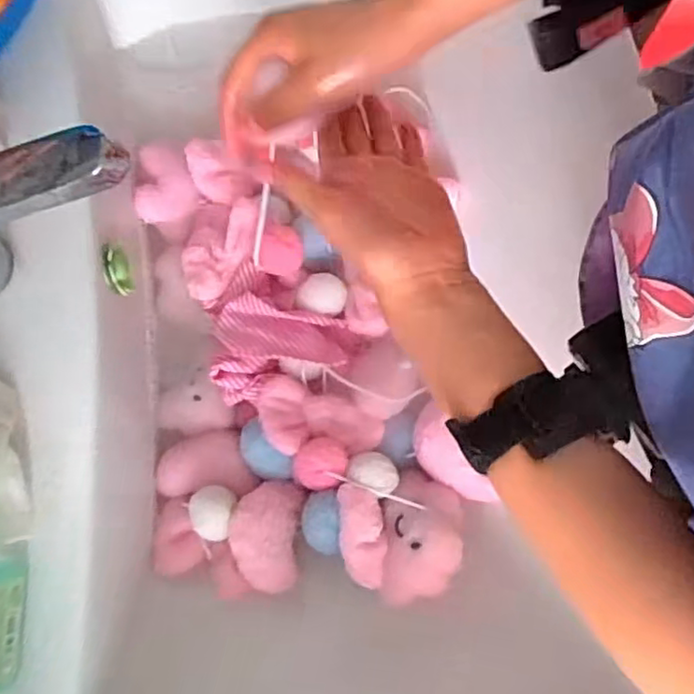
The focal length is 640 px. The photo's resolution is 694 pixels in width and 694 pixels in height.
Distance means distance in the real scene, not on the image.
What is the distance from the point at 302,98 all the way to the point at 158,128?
8.23 inches

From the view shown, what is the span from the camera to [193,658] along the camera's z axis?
0.42m

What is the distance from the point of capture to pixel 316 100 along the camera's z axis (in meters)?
0.36

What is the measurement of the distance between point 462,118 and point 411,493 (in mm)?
283

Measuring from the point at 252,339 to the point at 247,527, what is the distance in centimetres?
13.2

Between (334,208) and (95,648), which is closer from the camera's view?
(334,208)

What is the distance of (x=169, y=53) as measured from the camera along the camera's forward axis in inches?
22.02

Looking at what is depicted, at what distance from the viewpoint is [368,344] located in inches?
18.93

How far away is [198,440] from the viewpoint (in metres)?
0.48

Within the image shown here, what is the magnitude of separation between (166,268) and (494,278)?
259 millimetres

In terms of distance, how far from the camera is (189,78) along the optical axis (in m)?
0.55

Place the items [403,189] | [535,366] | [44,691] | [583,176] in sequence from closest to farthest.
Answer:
[535,366] < [403,189] < [44,691] < [583,176]

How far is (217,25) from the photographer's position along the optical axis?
55.6 cm

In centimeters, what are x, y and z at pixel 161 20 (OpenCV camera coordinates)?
(-15.3, -27.0, 53.9)

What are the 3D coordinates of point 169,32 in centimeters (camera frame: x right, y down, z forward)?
(-15.0, -26.6, 55.1)

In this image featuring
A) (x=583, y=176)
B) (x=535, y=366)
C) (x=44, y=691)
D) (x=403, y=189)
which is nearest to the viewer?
(x=535, y=366)

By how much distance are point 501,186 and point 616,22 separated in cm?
15.9

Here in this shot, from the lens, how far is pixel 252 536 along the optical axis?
1.421 feet

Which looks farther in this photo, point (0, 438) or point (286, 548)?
point (286, 548)

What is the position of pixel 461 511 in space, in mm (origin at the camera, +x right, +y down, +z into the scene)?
(78, 112, 437)

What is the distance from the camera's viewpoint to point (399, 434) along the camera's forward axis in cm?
46.6

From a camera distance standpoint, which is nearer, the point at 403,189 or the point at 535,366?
the point at 535,366

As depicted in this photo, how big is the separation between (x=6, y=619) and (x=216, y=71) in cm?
44.9
